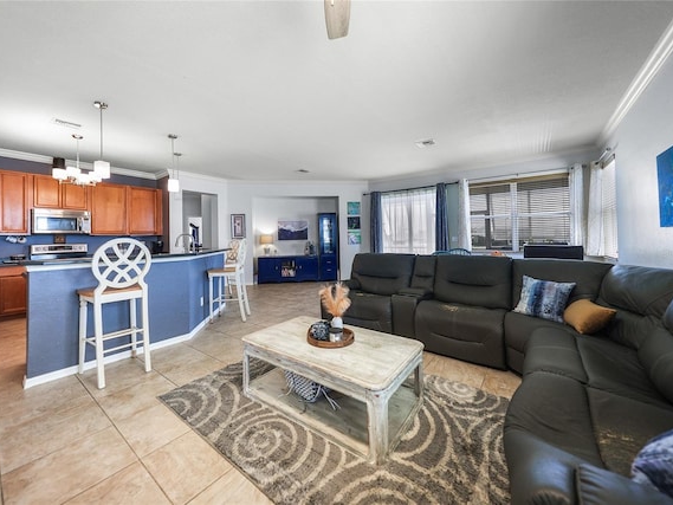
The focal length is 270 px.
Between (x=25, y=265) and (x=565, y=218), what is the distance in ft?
23.2

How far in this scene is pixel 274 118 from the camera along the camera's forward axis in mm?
3200

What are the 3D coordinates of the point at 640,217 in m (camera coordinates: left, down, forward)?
(-2.99, -0.35, 2.84)

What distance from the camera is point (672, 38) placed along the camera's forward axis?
2.05 meters

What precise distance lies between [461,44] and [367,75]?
0.73m

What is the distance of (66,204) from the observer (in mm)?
4254

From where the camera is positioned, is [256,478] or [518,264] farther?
[518,264]

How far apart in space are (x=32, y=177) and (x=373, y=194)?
613cm

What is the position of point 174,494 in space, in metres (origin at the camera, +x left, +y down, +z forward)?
(0.75, 1.11, 1.22)

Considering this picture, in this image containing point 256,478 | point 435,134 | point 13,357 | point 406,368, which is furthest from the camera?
point 435,134

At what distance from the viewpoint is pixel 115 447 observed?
1.49m

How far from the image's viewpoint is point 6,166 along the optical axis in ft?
12.7

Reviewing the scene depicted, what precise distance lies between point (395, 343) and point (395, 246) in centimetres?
486

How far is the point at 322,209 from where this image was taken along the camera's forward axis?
762 centimetres

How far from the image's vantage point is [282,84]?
2.48 m

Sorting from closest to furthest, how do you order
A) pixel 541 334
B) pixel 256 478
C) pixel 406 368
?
pixel 256 478
pixel 406 368
pixel 541 334

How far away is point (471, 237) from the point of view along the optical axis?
5.80 metres

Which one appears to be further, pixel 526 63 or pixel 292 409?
pixel 526 63

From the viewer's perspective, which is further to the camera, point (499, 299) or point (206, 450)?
point (499, 299)

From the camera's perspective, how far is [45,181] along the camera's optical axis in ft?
13.3

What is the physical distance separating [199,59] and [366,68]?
1.32 metres

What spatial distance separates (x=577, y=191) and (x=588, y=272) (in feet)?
10.2

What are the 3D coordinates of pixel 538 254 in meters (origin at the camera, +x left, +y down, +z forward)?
(-2.31, 0.02, 3.26)
